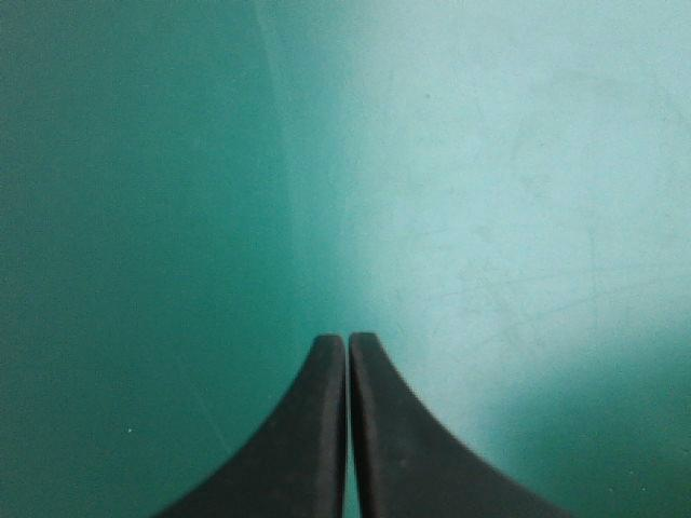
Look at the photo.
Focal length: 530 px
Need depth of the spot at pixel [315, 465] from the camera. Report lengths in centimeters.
6.9cm
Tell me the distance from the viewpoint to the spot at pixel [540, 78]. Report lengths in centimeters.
29.1cm
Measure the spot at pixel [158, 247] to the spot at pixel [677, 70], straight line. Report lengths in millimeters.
294mm
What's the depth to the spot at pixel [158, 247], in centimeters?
28.1cm
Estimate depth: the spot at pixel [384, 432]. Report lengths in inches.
3.1in
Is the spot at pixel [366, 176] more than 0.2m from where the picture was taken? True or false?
true
